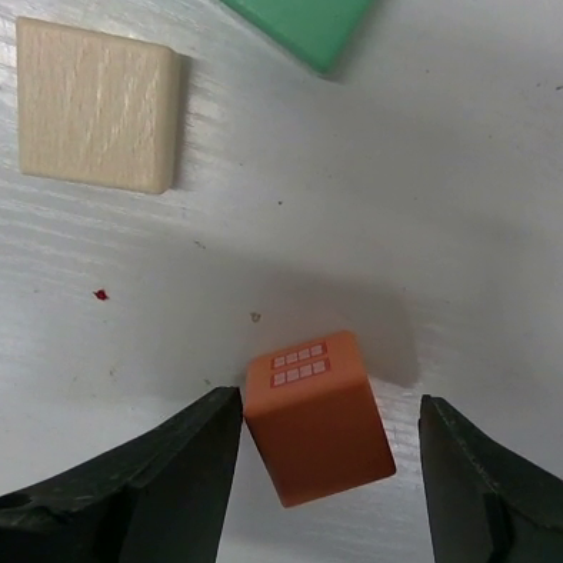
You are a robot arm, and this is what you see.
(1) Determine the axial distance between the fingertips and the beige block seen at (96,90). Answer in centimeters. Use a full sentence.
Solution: Ignoring sideways offset, the beige block seen at (96,90) is ahead of the fingertips along the gripper's pointing direction by 2.8 centimeters.
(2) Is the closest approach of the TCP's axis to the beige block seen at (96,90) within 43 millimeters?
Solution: no
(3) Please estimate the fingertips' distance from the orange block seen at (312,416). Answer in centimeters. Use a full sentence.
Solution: The separation between the fingertips and the orange block seen at (312,416) measures 1.9 centimeters.
